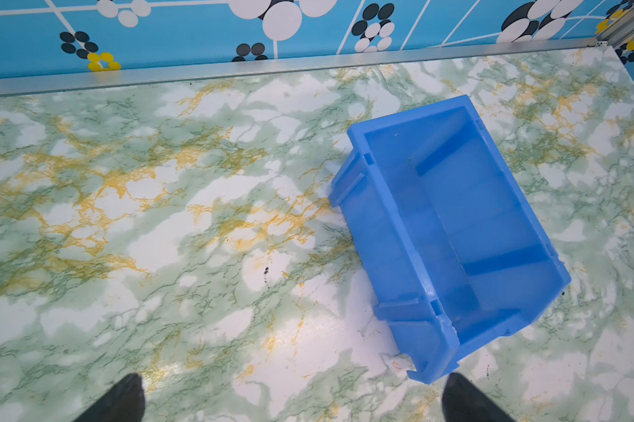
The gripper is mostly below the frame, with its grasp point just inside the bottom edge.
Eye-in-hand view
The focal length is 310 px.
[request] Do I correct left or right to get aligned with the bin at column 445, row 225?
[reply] right
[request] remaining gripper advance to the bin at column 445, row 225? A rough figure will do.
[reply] 294mm
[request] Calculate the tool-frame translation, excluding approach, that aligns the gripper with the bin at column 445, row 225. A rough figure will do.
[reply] right by 213mm / down by 102mm
